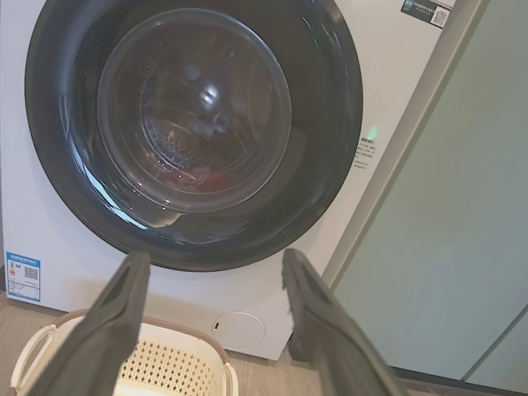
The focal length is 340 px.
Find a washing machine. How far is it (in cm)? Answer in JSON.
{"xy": [204, 97], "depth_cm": 51.2}
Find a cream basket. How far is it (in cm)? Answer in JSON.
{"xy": [177, 379], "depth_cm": 62.0}
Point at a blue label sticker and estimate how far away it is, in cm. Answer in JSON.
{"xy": [23, 266], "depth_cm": 65.8}
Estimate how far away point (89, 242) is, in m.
0.623
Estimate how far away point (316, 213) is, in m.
0.529
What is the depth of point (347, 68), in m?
0.449
